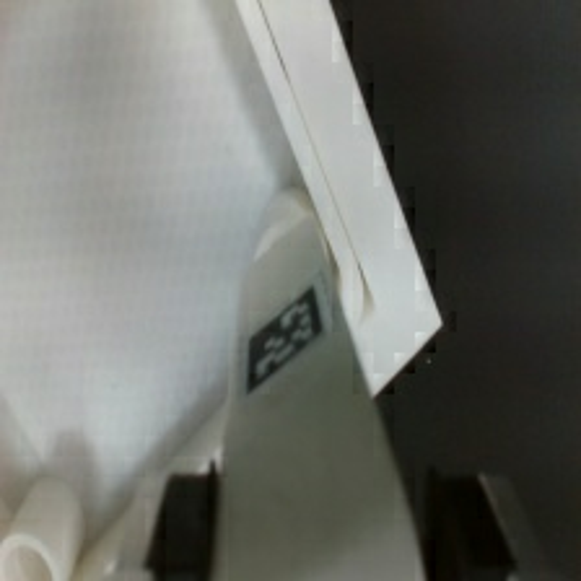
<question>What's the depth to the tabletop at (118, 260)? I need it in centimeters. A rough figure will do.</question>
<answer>~20 cm</answer>
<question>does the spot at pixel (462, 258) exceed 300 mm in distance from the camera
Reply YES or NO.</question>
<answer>NO</answer>
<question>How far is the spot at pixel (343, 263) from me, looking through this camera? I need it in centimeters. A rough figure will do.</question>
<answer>~17 cm</answer>
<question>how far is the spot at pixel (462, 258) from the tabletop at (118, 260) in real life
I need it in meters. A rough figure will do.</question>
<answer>~0.17 m</answer>
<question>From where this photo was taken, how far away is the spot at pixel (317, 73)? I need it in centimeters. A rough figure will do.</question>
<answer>~15 cm</answer>
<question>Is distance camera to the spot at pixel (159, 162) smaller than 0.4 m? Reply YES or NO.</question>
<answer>YES</answer>
